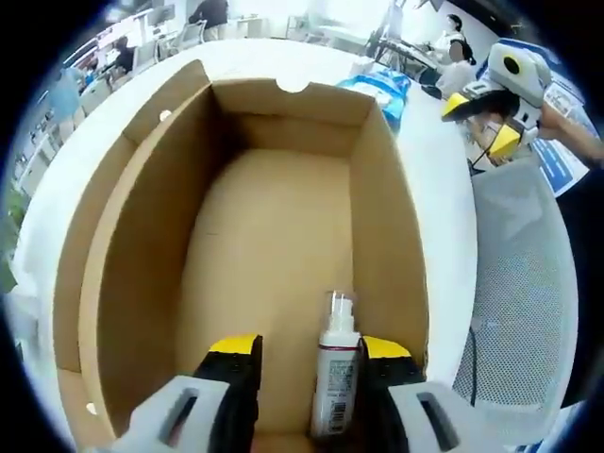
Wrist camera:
camera to the point at (203, 102) distance pls
Reply in plain English. -> The distance from the camera to the point at (203, 102) is 12.0 centimetres.
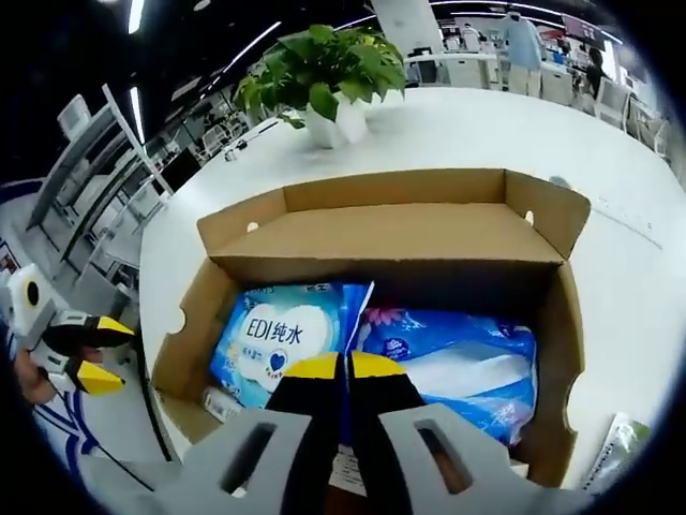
camera to the point at (165, 343) distance pls
Reply in plain English. -> The distance from the camera to the point at (165, 343) is 14.8 centimetres.
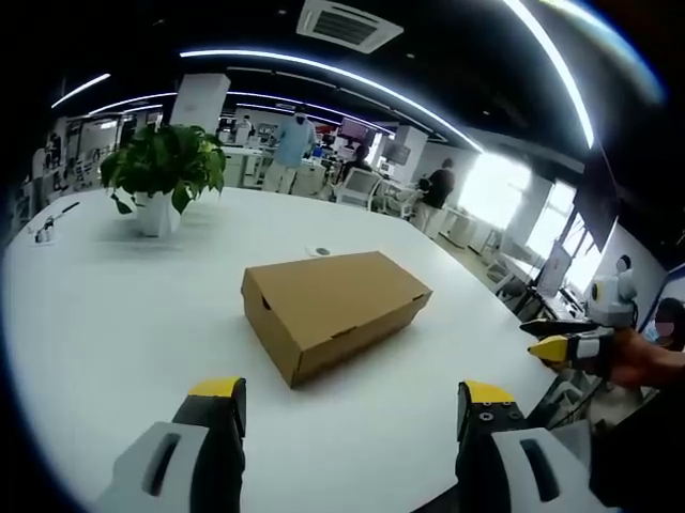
camera to the point at (535, 207) distance pls
Reply in plain English. -> The distance from the camera to the point at (535, 207) is 313.3 centimetres.
